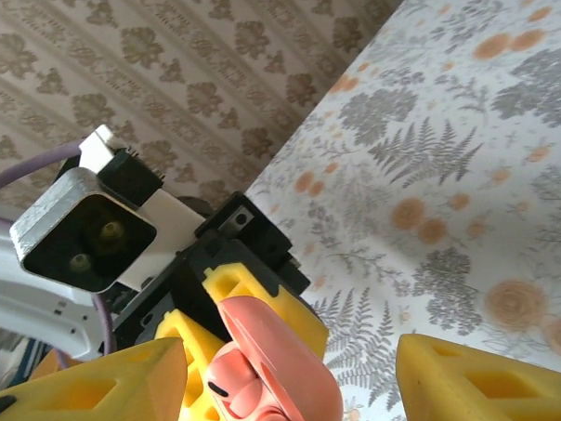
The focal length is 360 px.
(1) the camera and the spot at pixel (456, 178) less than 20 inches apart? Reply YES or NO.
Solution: YES
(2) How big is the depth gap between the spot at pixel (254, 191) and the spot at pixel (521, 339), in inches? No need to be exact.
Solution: 17 inches
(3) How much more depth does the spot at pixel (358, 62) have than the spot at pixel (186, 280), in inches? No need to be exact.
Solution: 19 inches
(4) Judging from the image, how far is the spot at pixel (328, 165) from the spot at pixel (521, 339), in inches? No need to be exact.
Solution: 14 inches
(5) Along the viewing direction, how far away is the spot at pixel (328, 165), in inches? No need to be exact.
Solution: 22 inches
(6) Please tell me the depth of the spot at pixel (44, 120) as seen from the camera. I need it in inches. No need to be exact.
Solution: 25 inches
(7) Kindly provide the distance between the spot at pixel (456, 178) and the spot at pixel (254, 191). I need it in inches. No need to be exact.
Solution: 15 inches
